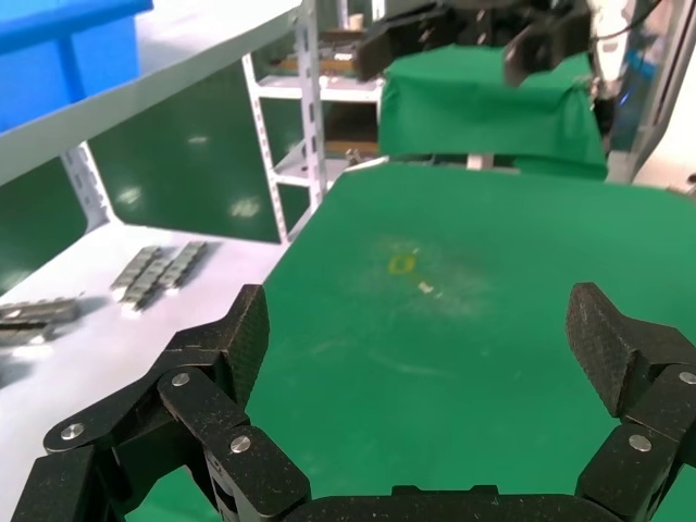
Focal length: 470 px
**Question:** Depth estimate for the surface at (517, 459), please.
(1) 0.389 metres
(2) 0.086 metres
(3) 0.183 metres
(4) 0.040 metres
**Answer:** (1)

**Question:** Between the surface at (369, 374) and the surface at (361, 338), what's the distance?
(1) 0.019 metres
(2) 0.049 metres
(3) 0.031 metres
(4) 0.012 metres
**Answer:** (2)

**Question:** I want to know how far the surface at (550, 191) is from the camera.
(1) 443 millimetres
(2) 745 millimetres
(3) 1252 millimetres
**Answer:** (2)

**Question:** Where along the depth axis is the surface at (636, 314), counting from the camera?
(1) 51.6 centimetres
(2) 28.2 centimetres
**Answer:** (1)

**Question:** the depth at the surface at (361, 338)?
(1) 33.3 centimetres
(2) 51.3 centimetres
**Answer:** (2)

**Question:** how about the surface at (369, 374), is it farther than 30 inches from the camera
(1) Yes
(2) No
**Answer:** (2)

